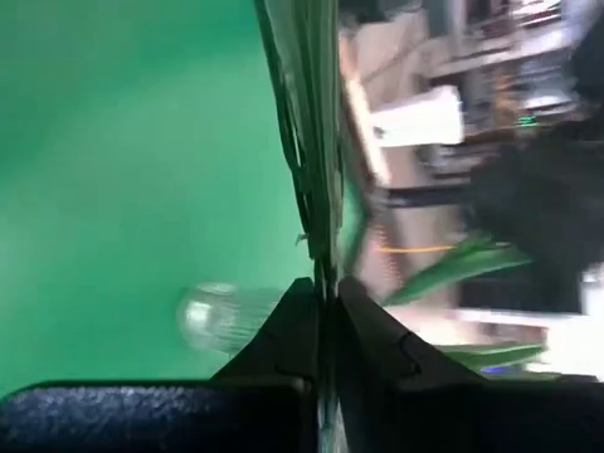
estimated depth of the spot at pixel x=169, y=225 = 35.2 cm.
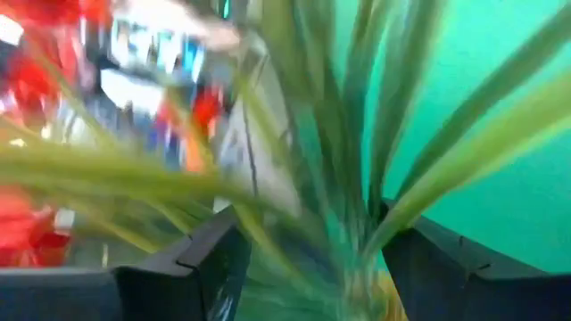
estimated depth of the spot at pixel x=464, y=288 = 6.0 cm.
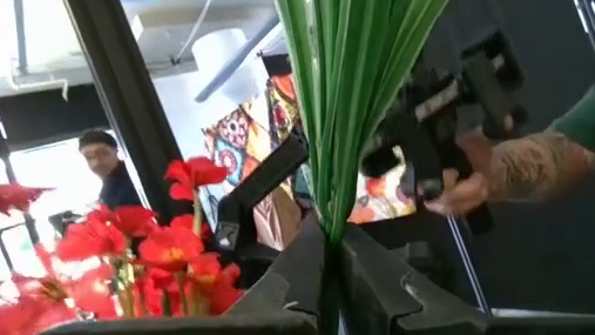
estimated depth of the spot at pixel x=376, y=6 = 8.8 cm.
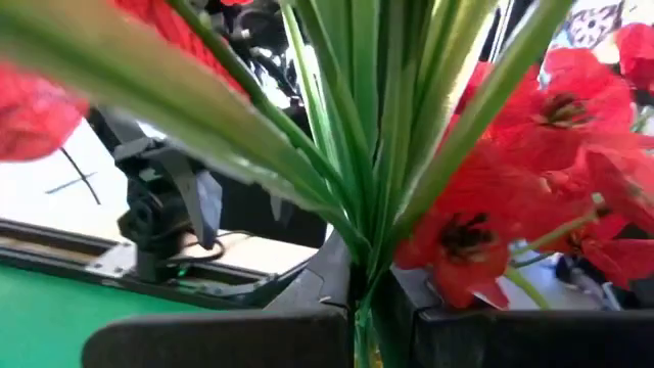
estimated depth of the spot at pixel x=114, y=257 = 46.1 cm.
